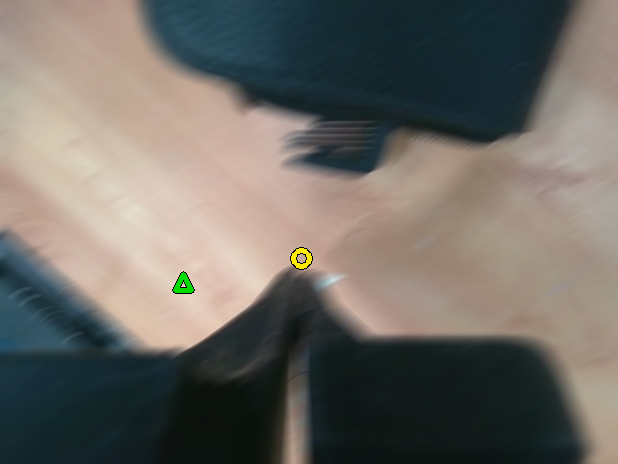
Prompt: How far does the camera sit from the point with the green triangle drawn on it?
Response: about 8.1 inches

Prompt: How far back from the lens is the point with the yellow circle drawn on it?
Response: about 6.9 inches

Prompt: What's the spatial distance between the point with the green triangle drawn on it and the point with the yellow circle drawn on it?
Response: about 2.7 inches

